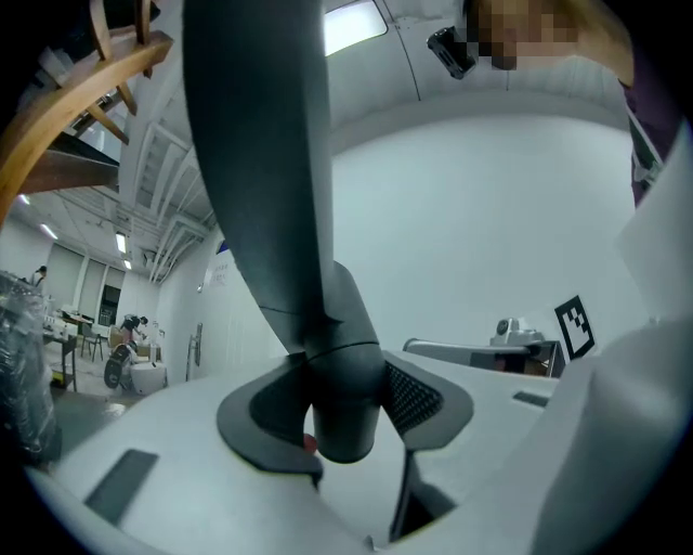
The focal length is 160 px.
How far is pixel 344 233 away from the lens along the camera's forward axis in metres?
0.698

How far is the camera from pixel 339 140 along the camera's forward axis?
1.001 meters

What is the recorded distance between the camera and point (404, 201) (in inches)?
24.21

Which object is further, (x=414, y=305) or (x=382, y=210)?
(x=382, y=210)

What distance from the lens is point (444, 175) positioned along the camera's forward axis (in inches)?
22.30

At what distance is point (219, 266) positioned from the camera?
117.6cm

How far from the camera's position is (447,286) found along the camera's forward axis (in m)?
0.456

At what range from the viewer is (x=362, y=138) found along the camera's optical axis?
0.895 metres

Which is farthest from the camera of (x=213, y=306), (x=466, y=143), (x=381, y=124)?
(x=213, y=306)

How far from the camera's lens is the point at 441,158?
0.596 metres

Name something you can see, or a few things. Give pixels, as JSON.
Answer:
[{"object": "bar", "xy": [260, 163]}]

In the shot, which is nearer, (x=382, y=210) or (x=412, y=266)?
(x=412, y=266)

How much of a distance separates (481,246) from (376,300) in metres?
0.397

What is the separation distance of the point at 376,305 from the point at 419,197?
45.8cm

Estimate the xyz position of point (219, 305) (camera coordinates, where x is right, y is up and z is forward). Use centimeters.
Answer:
(-91.3, -22.3, 100.8)

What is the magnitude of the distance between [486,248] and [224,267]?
5.143 ft

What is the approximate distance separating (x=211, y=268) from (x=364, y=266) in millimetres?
1432

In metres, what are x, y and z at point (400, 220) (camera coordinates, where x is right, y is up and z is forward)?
(0.213, 0.209, 0.598)
